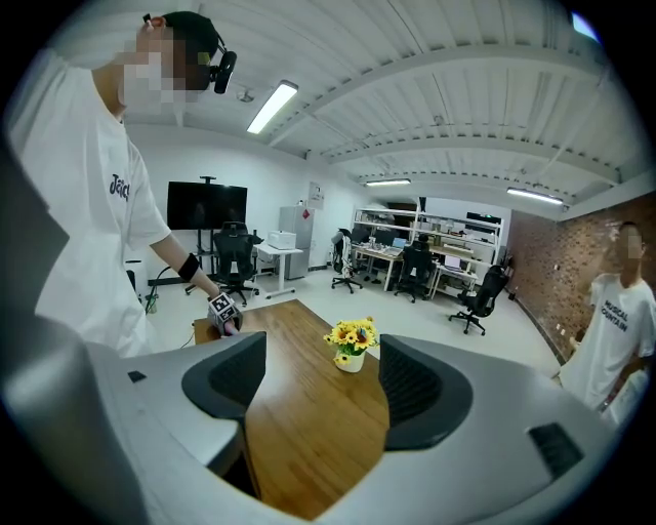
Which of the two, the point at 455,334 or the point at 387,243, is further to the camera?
the point at 387,243

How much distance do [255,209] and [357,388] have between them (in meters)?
2.987

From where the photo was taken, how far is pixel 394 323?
1.947 metres

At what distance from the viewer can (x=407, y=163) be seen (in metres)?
2.777

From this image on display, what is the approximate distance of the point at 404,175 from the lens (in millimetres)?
3322

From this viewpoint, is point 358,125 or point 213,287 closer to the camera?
point 213,287

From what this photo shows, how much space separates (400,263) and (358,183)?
8.418 feet

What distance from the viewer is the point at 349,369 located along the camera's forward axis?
472 mm

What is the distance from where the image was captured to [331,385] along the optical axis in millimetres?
422

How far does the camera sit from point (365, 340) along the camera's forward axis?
0.456 metres

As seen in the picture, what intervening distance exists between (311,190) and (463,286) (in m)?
3.921

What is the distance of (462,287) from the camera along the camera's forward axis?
264.8cm

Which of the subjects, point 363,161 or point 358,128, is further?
point 363,161

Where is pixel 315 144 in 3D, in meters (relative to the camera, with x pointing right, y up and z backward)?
(-0.195, 2.325, -2.655)

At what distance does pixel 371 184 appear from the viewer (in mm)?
3411

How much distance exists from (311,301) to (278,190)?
7.294ft

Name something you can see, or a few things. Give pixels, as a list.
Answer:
- table [308, 430]

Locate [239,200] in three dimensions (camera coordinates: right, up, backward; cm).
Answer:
(-133.9, 94.3, -215.4)
